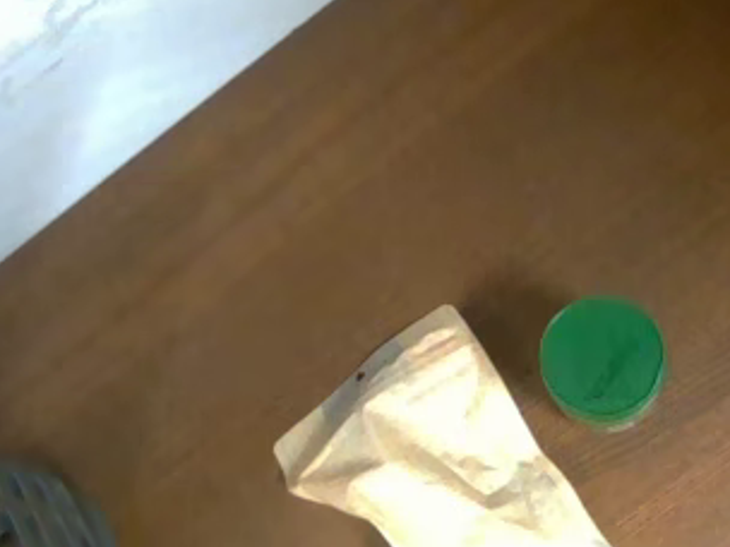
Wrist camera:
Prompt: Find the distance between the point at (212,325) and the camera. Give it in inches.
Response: 22.9 inches

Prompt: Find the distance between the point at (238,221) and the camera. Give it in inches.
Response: 23.6 inches

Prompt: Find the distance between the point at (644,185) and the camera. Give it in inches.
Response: 20.0 inches

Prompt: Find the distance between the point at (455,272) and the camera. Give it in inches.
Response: 21.0 inches

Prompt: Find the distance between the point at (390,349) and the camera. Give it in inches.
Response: 20.6 inches

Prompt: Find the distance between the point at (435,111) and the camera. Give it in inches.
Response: 22.6 inches

